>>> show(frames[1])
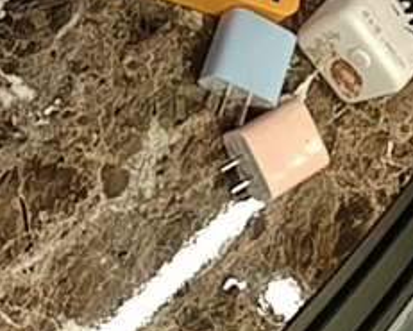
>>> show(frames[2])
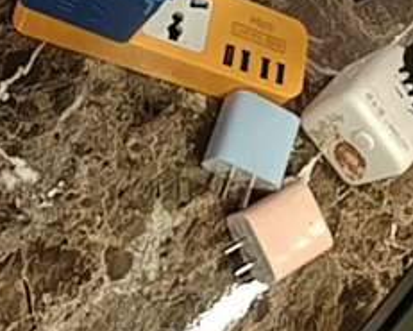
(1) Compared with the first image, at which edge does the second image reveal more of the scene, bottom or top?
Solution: top
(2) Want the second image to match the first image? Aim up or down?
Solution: down
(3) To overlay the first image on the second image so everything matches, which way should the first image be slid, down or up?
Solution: down
